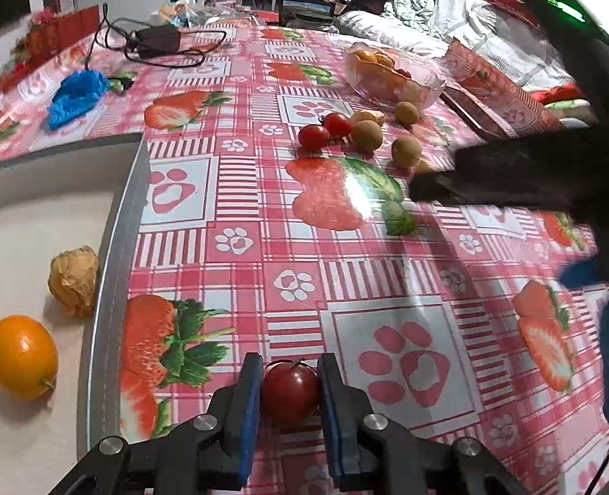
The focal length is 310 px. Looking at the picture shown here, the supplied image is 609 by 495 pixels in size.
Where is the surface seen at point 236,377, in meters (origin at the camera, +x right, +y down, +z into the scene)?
(-0.028, 0.053, 0.118)

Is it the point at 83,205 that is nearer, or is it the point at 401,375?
the point at 401,375

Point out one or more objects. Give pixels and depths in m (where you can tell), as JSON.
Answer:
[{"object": "cherry tomato", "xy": [290, 392], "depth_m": 0.100}, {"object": "white tray", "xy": [16, 232]}, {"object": "tabletop", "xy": [397, 263], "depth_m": 0.173}]

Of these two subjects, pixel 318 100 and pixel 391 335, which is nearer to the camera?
pixel 391 335

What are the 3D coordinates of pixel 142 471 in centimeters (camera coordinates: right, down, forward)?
(-3.9, 5.3, 5.3)

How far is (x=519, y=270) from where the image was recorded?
191 millimetres

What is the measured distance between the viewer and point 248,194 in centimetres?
18.8

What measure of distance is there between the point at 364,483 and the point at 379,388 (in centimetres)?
6.7

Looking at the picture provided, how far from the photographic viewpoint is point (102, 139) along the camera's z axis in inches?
6.25

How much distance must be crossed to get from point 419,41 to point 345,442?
6.245 ft

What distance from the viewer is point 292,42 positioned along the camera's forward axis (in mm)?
476

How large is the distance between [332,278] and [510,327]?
4.63 inches

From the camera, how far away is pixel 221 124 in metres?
0.241

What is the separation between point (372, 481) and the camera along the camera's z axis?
0.196ft

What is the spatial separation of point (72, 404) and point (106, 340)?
0.128 feet

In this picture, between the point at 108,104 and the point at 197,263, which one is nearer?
the point at 197,263

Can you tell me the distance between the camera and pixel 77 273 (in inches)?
4.26

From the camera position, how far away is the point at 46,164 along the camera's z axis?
0.152 metres
